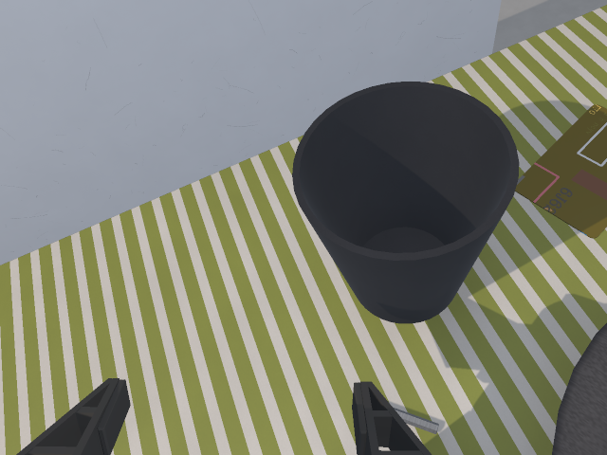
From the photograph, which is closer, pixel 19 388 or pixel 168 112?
pixel 19 388

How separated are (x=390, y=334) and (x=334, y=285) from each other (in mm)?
43

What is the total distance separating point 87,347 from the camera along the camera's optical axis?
0.985ft

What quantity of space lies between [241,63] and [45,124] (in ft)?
0.680

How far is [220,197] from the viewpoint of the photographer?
0.339 metres

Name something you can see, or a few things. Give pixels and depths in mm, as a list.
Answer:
- cup (405, 191): 273 mm
- card (574, 175): 297 mm

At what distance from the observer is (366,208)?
0.908 feet

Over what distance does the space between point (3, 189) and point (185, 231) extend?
1.084ft

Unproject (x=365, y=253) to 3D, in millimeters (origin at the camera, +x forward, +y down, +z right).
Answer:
(181, 9, 23)

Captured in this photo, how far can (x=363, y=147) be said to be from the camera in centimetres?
24.4

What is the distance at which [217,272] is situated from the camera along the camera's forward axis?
1.016 feet

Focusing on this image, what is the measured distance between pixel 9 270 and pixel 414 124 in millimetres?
284

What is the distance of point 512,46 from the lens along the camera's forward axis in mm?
359

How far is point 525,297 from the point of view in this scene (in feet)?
0.877

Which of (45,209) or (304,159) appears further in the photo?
(45,209)

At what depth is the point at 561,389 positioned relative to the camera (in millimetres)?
242

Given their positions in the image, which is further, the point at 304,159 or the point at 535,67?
the point at 535,67

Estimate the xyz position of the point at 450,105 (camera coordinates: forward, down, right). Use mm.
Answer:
(217, -53, 64)
